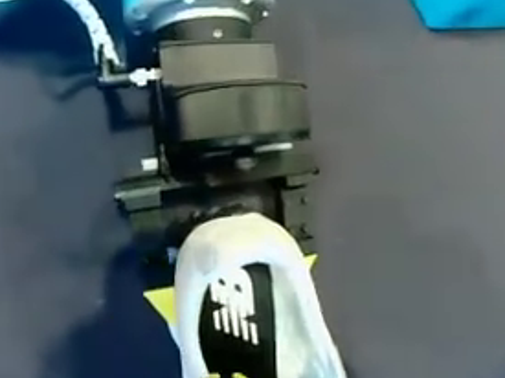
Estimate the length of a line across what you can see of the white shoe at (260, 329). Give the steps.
Real size ≈ 8.6 cm
Opposite edges: (180, 348), (323, 315)
Size in the image = sqrt((323 - 180)^2 + (348 - 315)^2) = 147 px
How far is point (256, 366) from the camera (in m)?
0.261
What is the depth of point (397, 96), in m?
0.333
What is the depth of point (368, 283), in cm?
32.1
